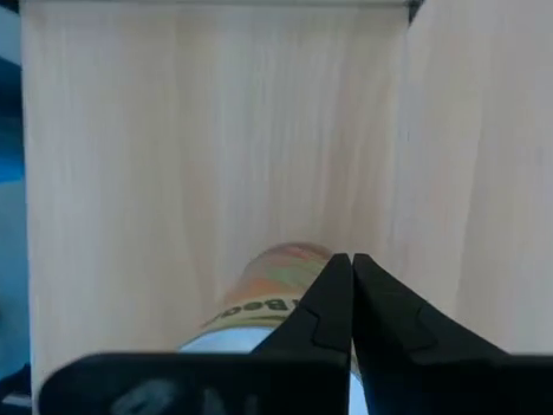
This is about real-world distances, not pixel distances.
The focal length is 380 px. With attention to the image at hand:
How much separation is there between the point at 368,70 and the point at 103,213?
15.6cm

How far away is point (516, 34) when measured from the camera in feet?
0.97

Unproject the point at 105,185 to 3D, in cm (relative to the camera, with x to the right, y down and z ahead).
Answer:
(-9.0, -1.2, 21.0)

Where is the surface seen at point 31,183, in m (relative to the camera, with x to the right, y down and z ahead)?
(-0.132, -0.013, 0.217)

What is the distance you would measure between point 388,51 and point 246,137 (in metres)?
0.08

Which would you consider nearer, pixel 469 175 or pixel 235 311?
pixel 235 311

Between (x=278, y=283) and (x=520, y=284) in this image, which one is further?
(x=520, y=284)

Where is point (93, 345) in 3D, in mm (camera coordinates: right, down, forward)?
(-102, 78, 223)

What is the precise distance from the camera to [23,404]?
0.53 m

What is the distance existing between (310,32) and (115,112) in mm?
107

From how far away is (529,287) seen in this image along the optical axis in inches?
12.48

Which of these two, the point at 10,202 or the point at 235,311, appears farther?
the point at 10,202

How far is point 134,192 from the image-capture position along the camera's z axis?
0.21 metres

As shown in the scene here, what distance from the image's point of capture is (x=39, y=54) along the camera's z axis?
206 millimetres

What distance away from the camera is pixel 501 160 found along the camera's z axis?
309 mm

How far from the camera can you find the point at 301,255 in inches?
7.07

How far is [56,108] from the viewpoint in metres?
0.21

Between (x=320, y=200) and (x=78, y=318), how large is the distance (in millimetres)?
152

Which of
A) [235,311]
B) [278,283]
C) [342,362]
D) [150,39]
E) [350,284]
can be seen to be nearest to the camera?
[342,362]

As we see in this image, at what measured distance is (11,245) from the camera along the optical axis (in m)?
1.32

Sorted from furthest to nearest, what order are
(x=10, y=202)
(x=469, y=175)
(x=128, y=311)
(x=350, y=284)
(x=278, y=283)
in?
(x=10, y=202), (x=469, y=175), (x=128, y=311), (x=278, y=283), (x=350, y=284)

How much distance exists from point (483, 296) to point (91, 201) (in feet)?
1.03

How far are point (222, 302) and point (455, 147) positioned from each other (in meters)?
0.23
